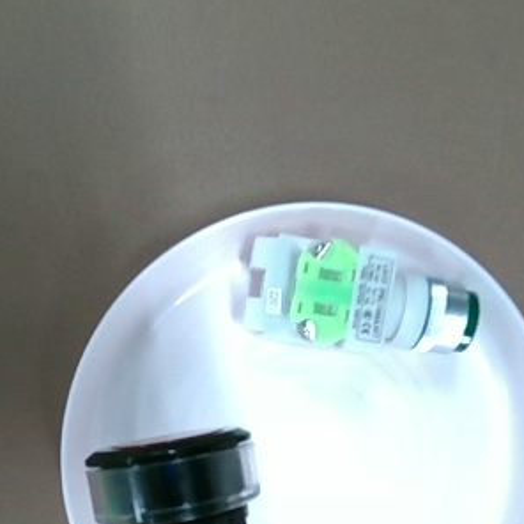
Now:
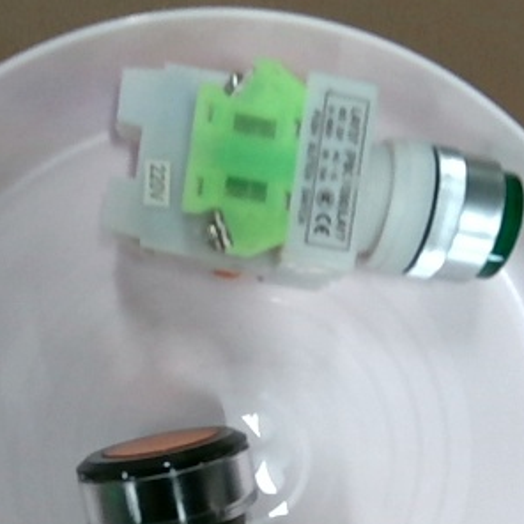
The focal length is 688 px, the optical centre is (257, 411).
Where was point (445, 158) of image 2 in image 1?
[434, 286]
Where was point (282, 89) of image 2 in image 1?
[345, 254]
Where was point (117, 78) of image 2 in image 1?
[252, 242]
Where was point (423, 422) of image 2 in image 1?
[422, 434]
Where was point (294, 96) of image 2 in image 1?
[352, 258]
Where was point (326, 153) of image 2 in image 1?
[369, 289]
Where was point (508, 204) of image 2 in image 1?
[471, 310]
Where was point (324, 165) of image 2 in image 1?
[368, 296]
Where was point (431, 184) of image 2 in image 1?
[426, 301]
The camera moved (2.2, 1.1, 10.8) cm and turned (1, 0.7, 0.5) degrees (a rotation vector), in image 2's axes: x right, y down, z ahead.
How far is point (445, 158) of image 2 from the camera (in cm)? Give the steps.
In image 1: (434, 286)
Lens distortion: small
Without the rotation = (434, 286) rotated by (-1, -0.7, -0.5) degrees = (424, 297)
Parallax in y = 297 - 158 = 139 px
Pixels from centre = 297 - 411 = -114 px
Depth = (focal length · move down - pixels from centre · move ahead) / parallax = (688 · 1.1 - (-114) · 10.8) / 139 = (756.8 - (-1231.2)) / 139 = 1988 / 139 = 14.3 cm
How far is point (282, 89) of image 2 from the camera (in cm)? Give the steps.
In image 1: (345, 254)
Lens distortion: small
Without the rotation = (345, 254) rotated by (-1, -0.7, -0.5) degrees = (335, 266)
Parallax in y = 266 - 89 = 177 px
Pixels from centre = 266 - 411 = -145 px
Depth = (focal length · move down - pixels from centre · move ahead) / parallax = (688 · 1.1 - (-145) · 10.8) / 177 = (756.8 - (-1566)) / 177 = 2322.8 / 177 = 13.1 cm
